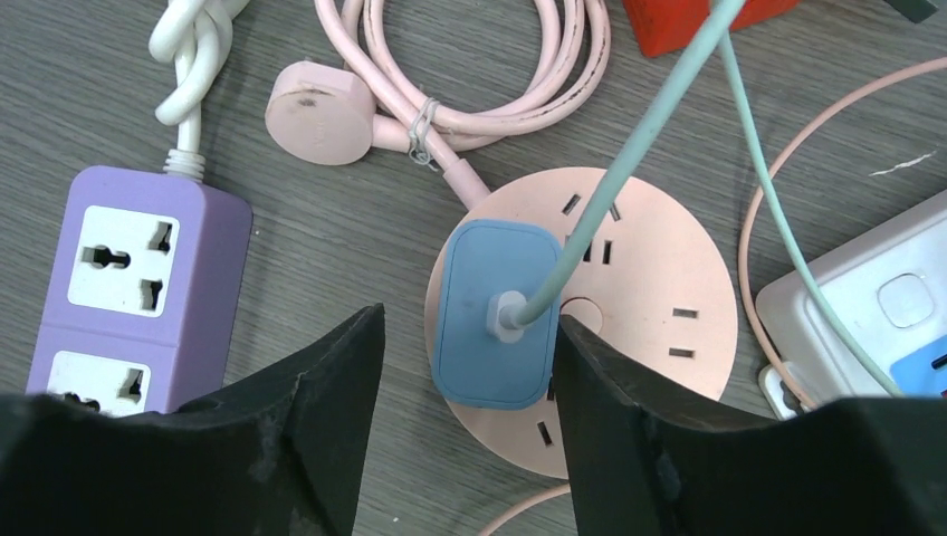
Q: With zero at the image's left edge, would a horizontal ruler reading at the round pink socket disc near (649, 289) exceed one at the purple power strip near (143, 293)?
A: Yes.
Q: If the round pink socket disc near (649, 289) and the purple power strip near (143, 293) were both pushed rightward across the camera's view, which of the round pink socket disc near (649, 289) or the purple power strip near (143, 293) would be in the lead?
A: The round pink socket disc.
